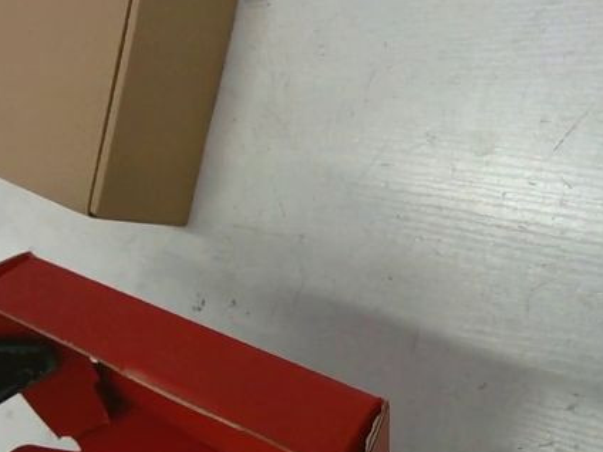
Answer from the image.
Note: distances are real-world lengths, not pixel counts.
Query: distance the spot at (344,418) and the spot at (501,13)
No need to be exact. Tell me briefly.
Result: approx 19 cm
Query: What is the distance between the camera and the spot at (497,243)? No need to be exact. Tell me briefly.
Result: Maybe 23 cm.
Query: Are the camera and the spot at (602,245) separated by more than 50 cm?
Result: no
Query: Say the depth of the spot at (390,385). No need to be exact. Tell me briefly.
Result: The camera is 25 cm from the spot at (390,385).
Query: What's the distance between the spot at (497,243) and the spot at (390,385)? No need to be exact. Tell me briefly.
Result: 8 cm or so.
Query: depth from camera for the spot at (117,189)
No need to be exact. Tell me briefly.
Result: Somewhere near 29 cm.
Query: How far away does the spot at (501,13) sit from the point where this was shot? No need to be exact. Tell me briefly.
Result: Maybe 23 cm.
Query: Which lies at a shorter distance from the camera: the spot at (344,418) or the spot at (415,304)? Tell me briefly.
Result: Pretty sure it's the spot at (344,418).
